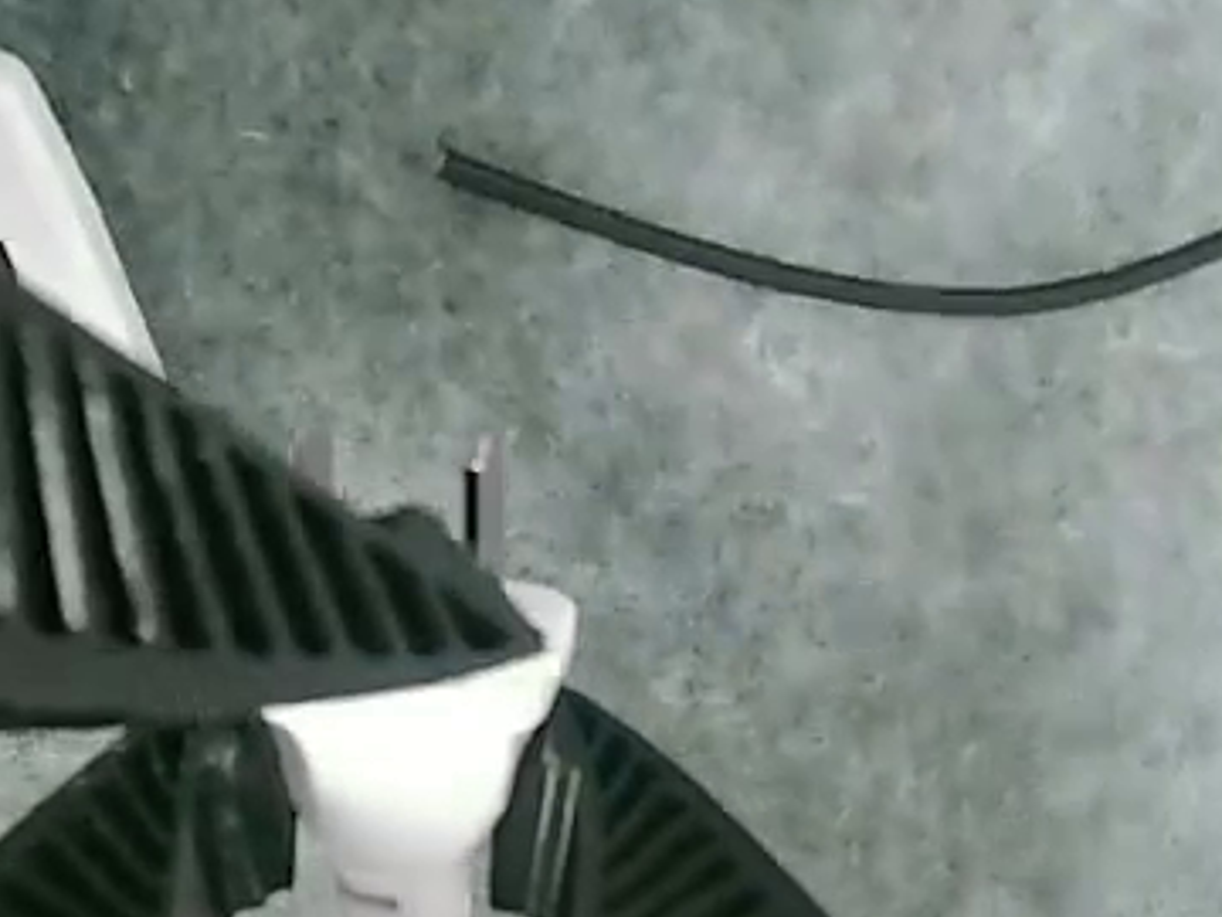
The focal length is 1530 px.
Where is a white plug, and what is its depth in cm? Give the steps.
Position in the image: (402, 776)
Endpoints: (285, 750), (496, 818)
Apparent span = √((496 - 285)² + (818 - 750)²) = 222 px
Real span ≈ 1.7 cm
Depth = focal length · real span / apparent span = 1530 · 1.7 / 222 = 11.7 cm
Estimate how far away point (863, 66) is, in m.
0.184
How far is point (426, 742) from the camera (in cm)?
11.4
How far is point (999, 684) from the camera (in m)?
0.211
